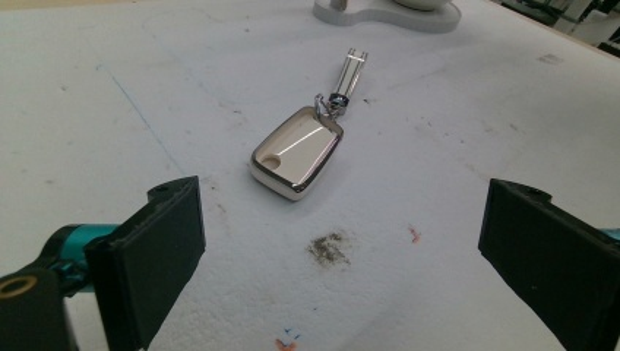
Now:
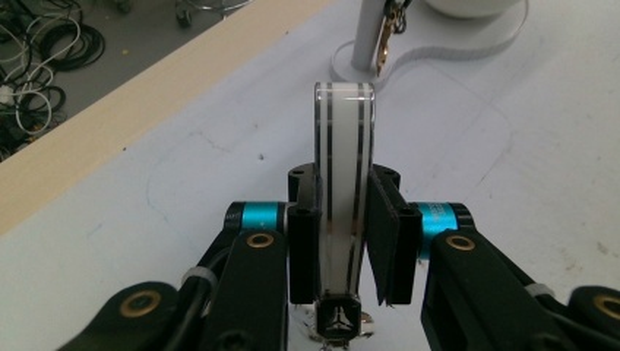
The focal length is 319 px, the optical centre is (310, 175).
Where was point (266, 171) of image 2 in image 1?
[249, 36]
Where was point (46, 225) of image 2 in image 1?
[42, 16]
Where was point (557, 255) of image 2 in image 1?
[478, 122]
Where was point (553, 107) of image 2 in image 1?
[477, 62]
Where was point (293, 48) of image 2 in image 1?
out of view
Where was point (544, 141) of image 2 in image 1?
[470, 73]
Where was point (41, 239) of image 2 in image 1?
[33, 21]
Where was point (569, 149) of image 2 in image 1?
[489, 81]
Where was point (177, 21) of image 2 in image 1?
hidden
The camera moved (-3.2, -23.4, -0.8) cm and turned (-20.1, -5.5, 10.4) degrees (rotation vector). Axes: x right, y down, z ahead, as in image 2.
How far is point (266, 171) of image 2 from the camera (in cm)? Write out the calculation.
Same point in image 1: (249, 36)
Lens distortion: small
Corrected for the turn = (249, 36) rotated by (20.1, 5.5, -10.4) degrees = (228, -108)
Shift in y = -108 - 171 = -279 px
Pixels from centre = -108 - 175 = -283 px
Depth = (focal length · move down - pixels from centre · move ahead) / shift = (319 · (-23.4) - (-283) · (-0.8)) / (-279) = (-7464.6 - 226.4) / (-279) = -7691 / (-279) = 27.6 cm
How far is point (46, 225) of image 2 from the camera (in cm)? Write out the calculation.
Same point in image 1: (42, 16)
Lens distortion: small
Corrected for the turn = (42, 16) rotated by (20.1, 5.5, -10.4) degrees = (-3, -72)
Shift in y = -72 - 225 = -297 px
Pixels from centre = -72 - 175 = -247 px
Depth = (focal length · move down - pixels from centre · move ahead) / shift = (319 · (-23.4) - (-247) · (-0.8)) / (-297) = (-7464.6 - 197.6) / (-297) = -7662.2 / (-297) = 25.8 cm
